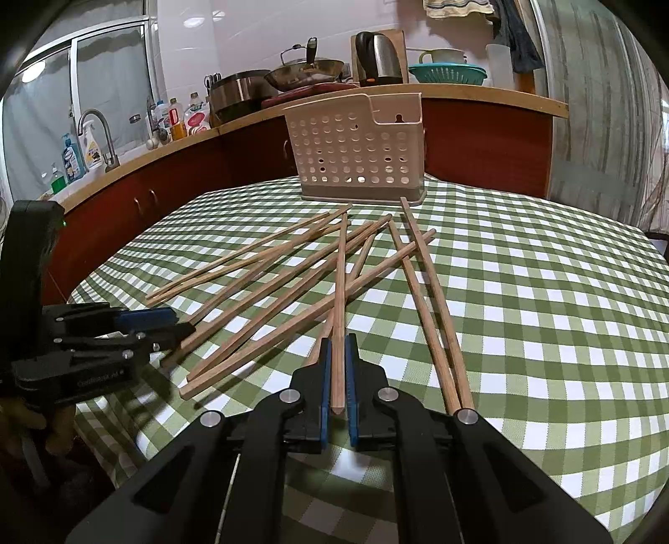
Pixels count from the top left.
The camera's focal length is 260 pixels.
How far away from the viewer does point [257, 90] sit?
It's 0.836 m away.
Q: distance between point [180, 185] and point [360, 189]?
Roughly 0.750 m.
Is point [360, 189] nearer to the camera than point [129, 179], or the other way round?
It looks like point [360, 189] is nearer.
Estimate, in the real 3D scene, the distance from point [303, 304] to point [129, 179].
Around 0.794 m, point to point.
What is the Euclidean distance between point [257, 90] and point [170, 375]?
I'd say 1.144 m.
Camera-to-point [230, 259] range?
That's 0.264 m.
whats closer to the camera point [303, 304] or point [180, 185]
The closer one is point [303, 304].
